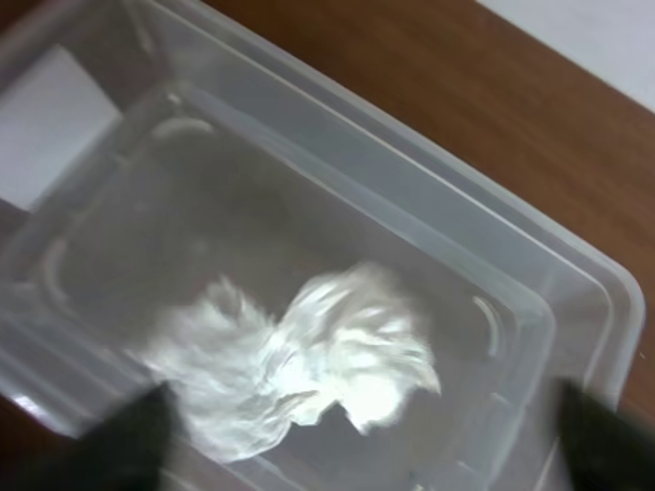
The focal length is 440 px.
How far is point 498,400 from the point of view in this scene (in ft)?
0.916

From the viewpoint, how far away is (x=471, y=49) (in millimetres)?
356

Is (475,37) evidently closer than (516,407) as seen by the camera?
No

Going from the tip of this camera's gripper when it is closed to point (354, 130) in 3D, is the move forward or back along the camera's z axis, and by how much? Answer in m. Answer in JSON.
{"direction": "forward", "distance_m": 0.154}

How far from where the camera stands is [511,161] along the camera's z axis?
12.90 inches

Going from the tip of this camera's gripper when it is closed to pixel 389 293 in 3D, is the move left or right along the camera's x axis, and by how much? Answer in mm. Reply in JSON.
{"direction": "right", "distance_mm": 33}

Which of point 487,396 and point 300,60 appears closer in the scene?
point 487,396

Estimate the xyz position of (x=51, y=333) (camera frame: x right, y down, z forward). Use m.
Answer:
(-0.170, 0.055, 0.289)

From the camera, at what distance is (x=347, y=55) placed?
352 millimetres

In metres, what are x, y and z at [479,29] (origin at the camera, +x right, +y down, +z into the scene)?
(0.128, -0.182, 0.362)

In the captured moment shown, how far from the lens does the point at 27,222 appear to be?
296mm

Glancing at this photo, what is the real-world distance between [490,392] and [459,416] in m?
0.026

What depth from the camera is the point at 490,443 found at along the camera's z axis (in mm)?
272

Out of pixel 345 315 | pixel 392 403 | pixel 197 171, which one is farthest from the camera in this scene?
pixel 197 171

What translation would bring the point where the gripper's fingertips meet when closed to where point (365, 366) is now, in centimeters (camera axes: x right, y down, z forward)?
(1.3, 3.3, 15.1)

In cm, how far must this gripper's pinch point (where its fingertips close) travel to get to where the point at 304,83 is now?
18.4

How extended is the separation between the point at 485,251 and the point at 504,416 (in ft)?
0.354

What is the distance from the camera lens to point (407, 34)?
359 mm

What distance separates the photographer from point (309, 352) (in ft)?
0.837

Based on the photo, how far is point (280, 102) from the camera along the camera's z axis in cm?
27.0

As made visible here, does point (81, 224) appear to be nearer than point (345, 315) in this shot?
No

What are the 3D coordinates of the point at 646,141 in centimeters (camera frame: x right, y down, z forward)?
(25.8, -8.5, 33.5)

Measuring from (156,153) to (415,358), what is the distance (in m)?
0.227

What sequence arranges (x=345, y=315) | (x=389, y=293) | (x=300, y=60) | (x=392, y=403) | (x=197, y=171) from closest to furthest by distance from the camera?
(x=392, y=403) → (x=345, y=315) → (x=389, y=293) → (x=197, y=171) → (x=300, y=60)

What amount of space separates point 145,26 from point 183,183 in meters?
0.099

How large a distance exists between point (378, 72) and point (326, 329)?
20.9cm
